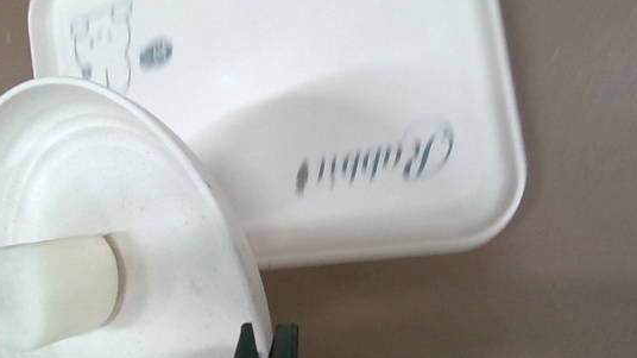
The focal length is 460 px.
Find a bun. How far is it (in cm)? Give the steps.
Location: (46, 289)
Edge pixels: (43, 242), (58, 342)
Span in pixels = sqrt((58 - 43)^2 + (342 - 242)^2) = 101 px
Physical span ≈ 4.0 cm
Depth = focal length * physical span / span in pixels = 460 * 4.0 / 101 = 18.2 cm
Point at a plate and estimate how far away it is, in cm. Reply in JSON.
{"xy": [71, 180], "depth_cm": 20.7}
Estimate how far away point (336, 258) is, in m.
0.247
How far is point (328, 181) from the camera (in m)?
0.249
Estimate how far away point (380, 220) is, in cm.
23.8
